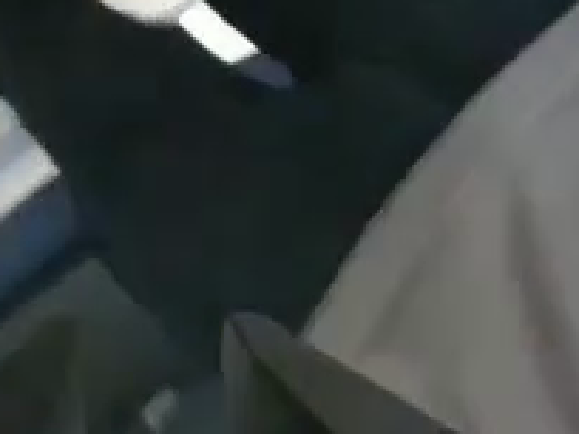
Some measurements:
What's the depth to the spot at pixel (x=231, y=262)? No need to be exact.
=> 0.49 metres, roughly.
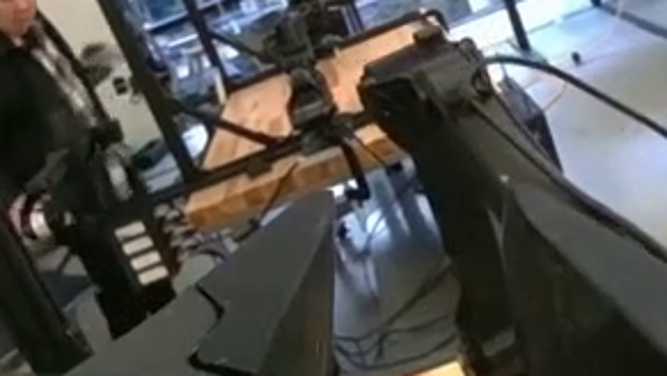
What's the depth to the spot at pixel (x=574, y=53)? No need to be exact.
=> 4.22 metres, roughly.
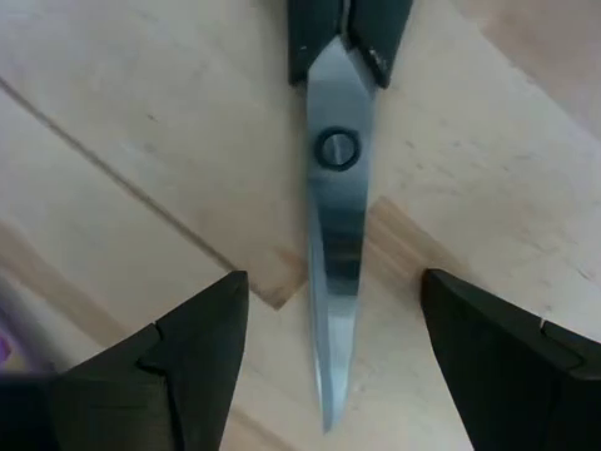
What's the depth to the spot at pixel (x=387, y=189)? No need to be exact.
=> 0.10 metres, roughly.
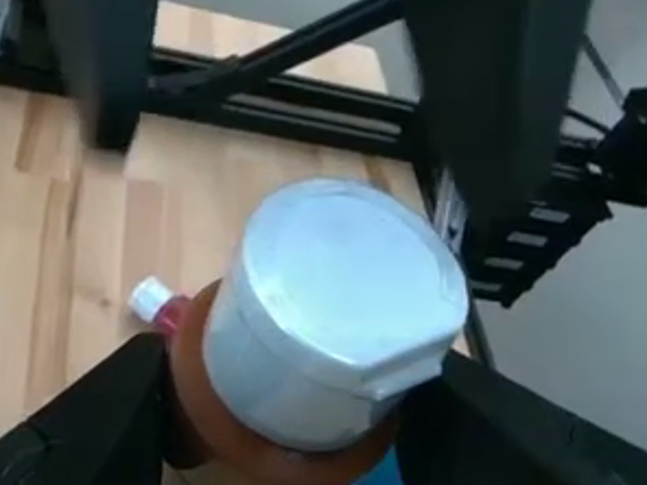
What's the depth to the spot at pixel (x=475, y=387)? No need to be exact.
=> 0.09 metres, roughly.
